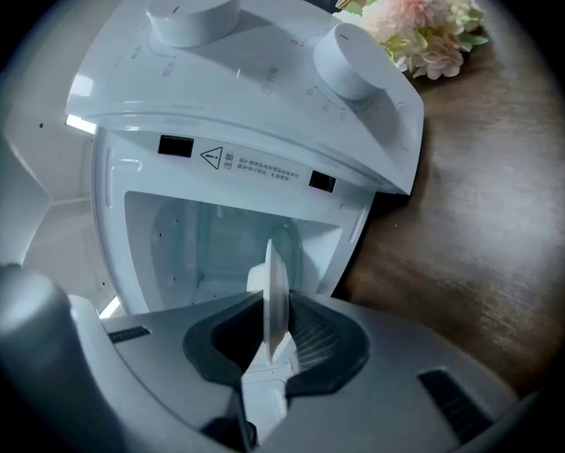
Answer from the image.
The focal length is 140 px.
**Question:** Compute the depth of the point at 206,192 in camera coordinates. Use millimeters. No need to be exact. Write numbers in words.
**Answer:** Eighty-one millimetres.

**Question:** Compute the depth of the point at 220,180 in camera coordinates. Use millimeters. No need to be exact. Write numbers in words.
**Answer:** Eighty-one millimetres.

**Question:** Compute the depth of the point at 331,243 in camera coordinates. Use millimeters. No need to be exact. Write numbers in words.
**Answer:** One hundred thirty-seven millimetres.

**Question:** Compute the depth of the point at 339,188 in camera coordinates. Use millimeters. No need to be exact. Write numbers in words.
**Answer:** One hundred seven millimetres.

